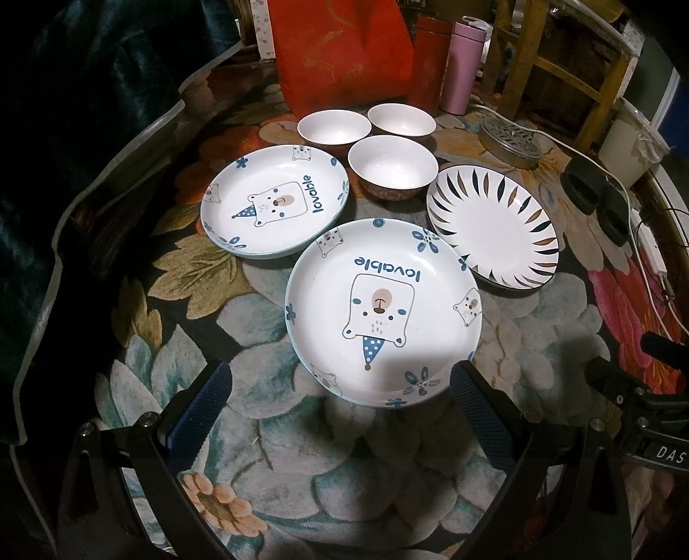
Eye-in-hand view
farther item, the point at (x=181, y=149) vs the point at (x=325, y=475) = the point at (x=181, y=149)
depth at the point at (x=383, y=172) = 33 cm
the point at (x=325, y=475) to the point at (x=215, y=151) dist = 51 cm
sensor-to-point at (x=392, y=402) distance = 20 cm
spatial distance the point at (x=383, y=172) to the point at (x=392, y=402) = 28 cm
measured depth of the point at (x=271, y=196) = 33 cm
